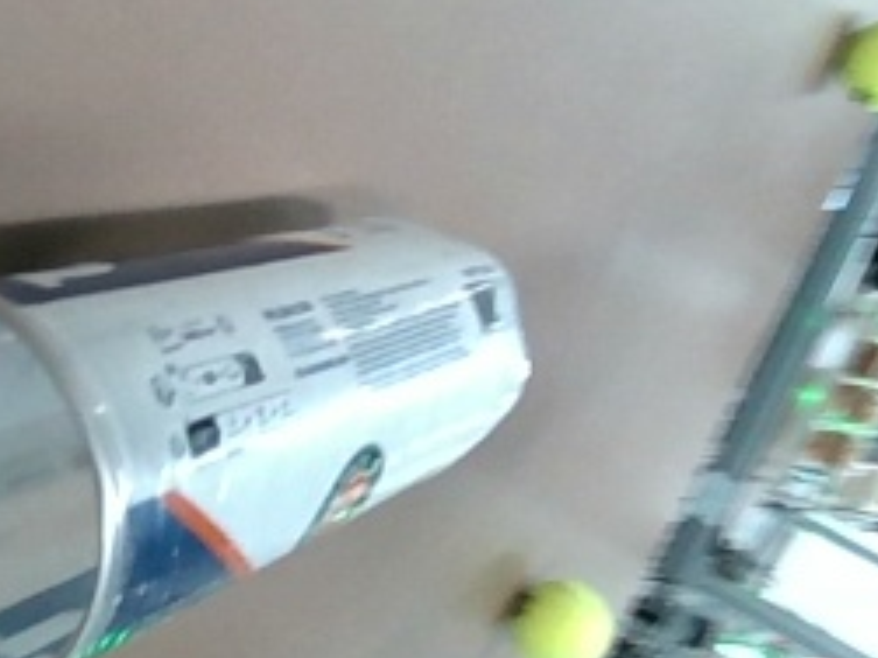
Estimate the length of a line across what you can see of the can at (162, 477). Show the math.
Real size ~ 6.7 cm
Edge pixels: (133, 264), (180, 607)
Apparent size = sqrt((180 - 133)**2 + (607 - 264)**2) = 346 px
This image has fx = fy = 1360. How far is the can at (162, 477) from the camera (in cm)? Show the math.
Depth = focal length * real size / apparent size = 1360 * 6.7 / 346 = 26.3 cm
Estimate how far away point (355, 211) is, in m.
0.42
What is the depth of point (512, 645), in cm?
103.5
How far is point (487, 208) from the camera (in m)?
0.52
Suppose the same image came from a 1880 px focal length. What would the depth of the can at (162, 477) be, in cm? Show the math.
Depth = focal length * real size / apparent size = 1880 * 6.7 / 346 = 36.4 cm
